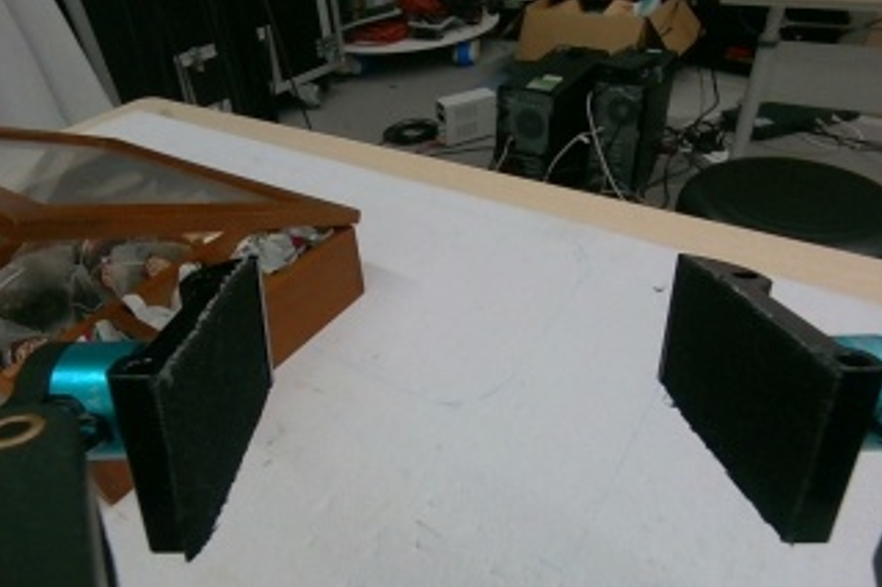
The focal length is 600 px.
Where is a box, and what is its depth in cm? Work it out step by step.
Location: (665, 31)
Edges: (522, 28), (698, 28)
Apparent span = 698 - 522 = 176 px
Physical span: about 70.1 cm
Depth = focal length * physical span / apparent span = 600 * 70.1 / 176 = 239.0 cm
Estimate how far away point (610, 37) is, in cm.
224.6
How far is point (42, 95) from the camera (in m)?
1.674
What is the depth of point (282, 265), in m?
0.346
